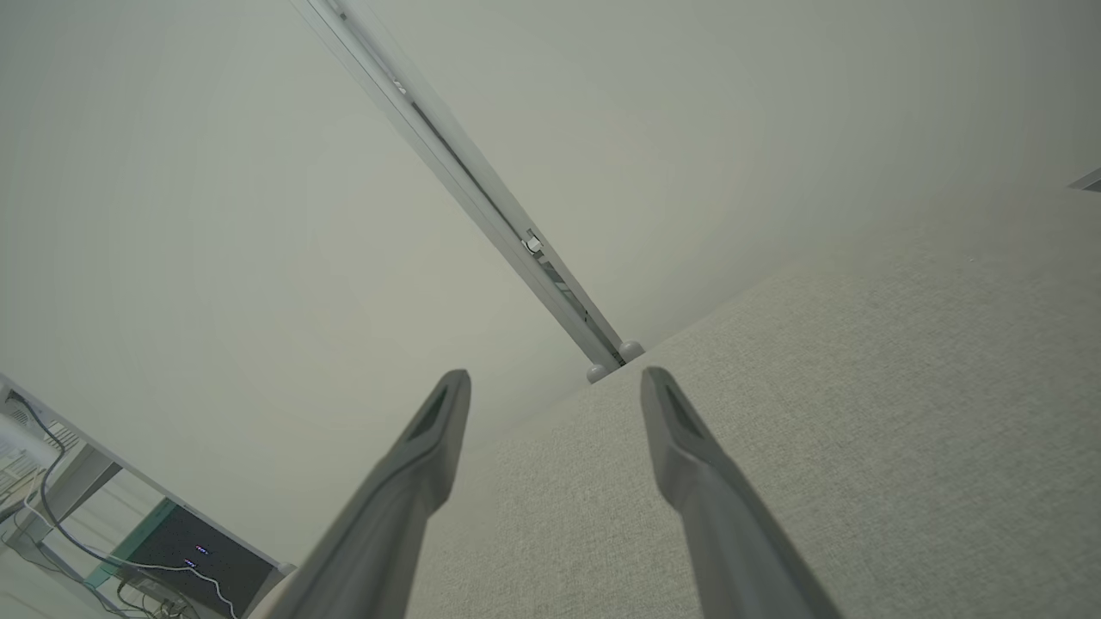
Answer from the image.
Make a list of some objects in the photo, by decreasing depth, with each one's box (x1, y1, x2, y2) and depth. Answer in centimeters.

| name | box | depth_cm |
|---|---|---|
| white partition panel | [0, 0, 588, 563] | 70.1 |
| white partition panel | [337, 0, 1101, 346] | 61.0 |
| silver aluminum profile post | [292, 0, 643, 382] | 54.8 |

